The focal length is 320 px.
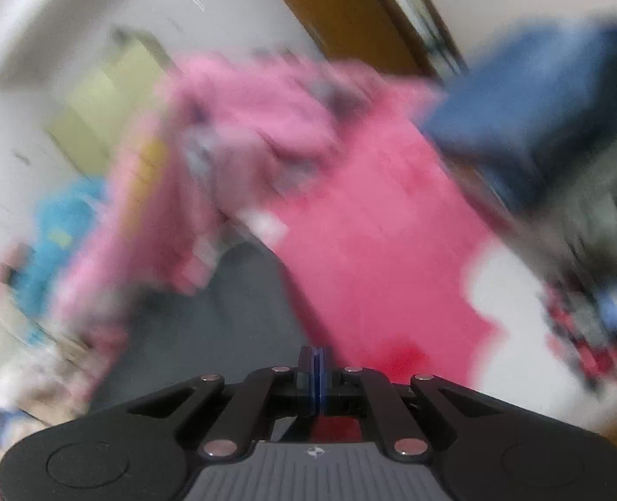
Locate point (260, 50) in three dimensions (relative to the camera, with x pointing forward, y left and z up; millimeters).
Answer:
(2164, 375, 1555)

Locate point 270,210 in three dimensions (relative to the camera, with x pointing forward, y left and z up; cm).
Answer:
(62.7, 7.3, 7.8)

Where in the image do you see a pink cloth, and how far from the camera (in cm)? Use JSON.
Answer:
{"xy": [376, 247], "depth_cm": 35.2}

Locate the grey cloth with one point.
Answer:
(214, 326)

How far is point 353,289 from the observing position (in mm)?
319

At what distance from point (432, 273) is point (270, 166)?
0.450 m

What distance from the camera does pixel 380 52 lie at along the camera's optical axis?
6.930 feet

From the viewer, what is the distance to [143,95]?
1.862 meters

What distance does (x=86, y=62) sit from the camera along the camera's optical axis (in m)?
1.917

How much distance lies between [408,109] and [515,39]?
44.1 cm

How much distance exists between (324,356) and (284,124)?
64.6cm

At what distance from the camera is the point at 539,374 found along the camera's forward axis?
0.503 ft

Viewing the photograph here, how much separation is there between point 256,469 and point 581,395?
0.677 ft

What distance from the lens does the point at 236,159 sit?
0.609m

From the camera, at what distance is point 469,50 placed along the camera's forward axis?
129.3cm

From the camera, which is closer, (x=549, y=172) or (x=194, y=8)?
(x=549, y=172)

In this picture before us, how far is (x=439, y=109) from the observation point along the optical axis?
0.814 feet

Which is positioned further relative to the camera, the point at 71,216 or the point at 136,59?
the point at 136,59

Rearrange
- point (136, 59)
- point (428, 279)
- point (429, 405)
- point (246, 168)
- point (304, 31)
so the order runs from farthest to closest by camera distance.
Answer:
point (304, 31) → point (136, 59) → point (246, 168) → point (428, 279) → point (429, 405)
